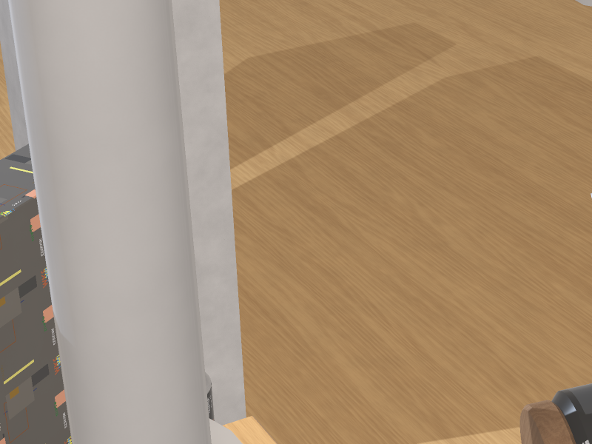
**Question:** What's the camera's distance to the point at (97, 58)?
**Answer:** approximately 0.68 m

**Question:** Estimate the distance from the camera to the point at (520, 270).
**Answer:** approximately 2.66 m

**Question:** depth from camera for the point at (439, 272)
**Answer:** approximately 2.66 m

**Question:** Roughly how far is the point at (520, 270) from the point at (439, 272) in the actual scene?
**Answer:** approximately 0.15 m

**Question:** Camera distance of the point at (9, 47)?
**Answer:** approximately 2.38 m

**Question:** The point at (195, 160) is how far from the camera?
**Answer:** approximately 1.91 m

**Question:** I'd like the distance from the camera to the point at (424, 394).
**Answer:** approximately 2.30 m

